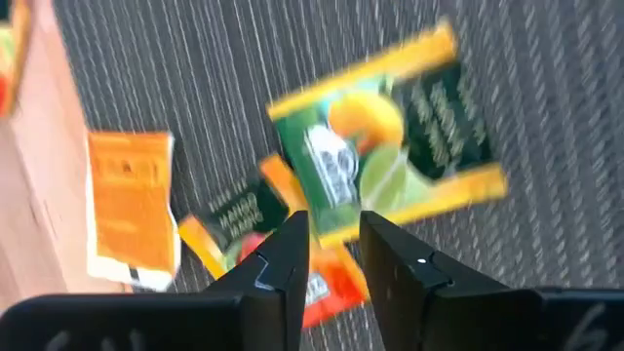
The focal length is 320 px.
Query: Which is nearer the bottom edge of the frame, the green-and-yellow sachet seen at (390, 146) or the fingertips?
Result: The fingertips.
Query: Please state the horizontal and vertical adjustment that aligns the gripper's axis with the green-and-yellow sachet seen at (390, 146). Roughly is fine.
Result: Right 2cm, up 2cm.
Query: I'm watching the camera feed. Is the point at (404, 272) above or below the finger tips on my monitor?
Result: Below.
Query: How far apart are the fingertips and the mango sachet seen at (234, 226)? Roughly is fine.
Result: 6cm.
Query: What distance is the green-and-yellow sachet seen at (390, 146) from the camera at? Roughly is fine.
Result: 12cm.
